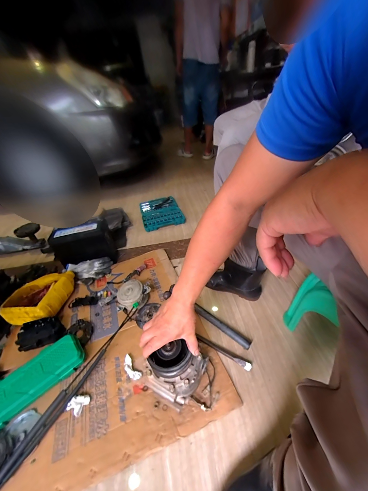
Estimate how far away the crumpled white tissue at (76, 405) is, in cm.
51.6
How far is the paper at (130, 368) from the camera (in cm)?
57.6
